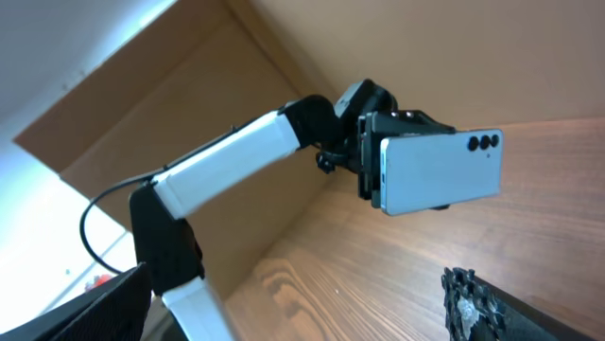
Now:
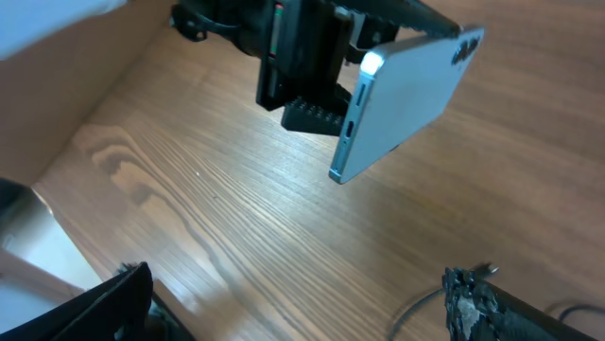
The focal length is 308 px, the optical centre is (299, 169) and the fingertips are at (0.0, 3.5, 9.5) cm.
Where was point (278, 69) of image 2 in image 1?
[367, 173]
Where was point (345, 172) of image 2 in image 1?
[389, 206]
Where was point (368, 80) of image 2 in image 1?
[384, 152]
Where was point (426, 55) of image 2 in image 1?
[431, 142]
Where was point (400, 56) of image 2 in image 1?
[402, 140]
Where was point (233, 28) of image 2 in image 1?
[343, 157]
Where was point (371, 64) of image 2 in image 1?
[384, 144]
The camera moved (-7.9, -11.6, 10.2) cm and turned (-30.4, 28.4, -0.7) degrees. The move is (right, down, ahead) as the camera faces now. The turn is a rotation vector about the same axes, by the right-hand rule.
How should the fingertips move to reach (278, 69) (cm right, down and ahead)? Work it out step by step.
Same point in image 1: (367, 173)
Lens distortion: small
Without the rotation = (367, 173) rotated by (30.4, -28.4, 0.7) degrees = (206, -12)
Disparity in y = -12 - 69 = -81 px
Pixels from centre = -12 - 169 = -181 px
Depth = (focal length * move down - pixels from centre * move ahead) / disparity = (308 * (-11.6) - (-181) * 10.2) / (-81) = (-3572.8 - (-1846.2)) / (-81) = -1726.6 / (-81) = 21.3 cm
Right of the camera = (x - centre x) * depth / focal length = (278 - 299) * 21.3 / 308 = -1.5 cm
Down from the camera = (y - centre y) * depth / focal length = (69 - 169) * 21.3 / 308 = -6.9 cm
From the fingertips = (right, down, depth) - fingertips = (-1.5, -6.9, 21.3) - (0.0, 3.5, 9.5) = (-1.5, -10.4, 11.8) cm
Would closing now pinch that exact spot? no
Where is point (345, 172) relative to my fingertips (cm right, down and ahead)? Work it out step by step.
Same point in image 1: (389, 206)
Lens distortion: small
Without the rotation = (389, 206) rotated by (30.4, -28.4, 0.7) degrees = (231, 32)
Disparity in y = 32 - 172 = -140 px
Pixels from centre = 32 - 169 = -137 px
Depth = (focal length * move down - pixels from centre * move ahead) / disparity = (308 * (-11.6) - (-137) * 10.2) / (-140) = (-3572.8 - (-1397.4)) / (-140) = -2175.4 / (-140) = 15.5 cm
Right of the camera = (x - centre x) * depth / focal length = (345 - 299) * 15.5 / 308 = 2.3 cm
Down from the camera = (y - centre y) * depth / focal length = (172 - 169) * 15.5 / 308 = 0.2 cm
From the fingertips = (right, down, depth) - fingertips = (2.3, 0.2, 15.5) - (0.0, 3.5, 9.5) = (2.3, -3.3, 6.0) cm
Would closing now pinch that exact spot? no
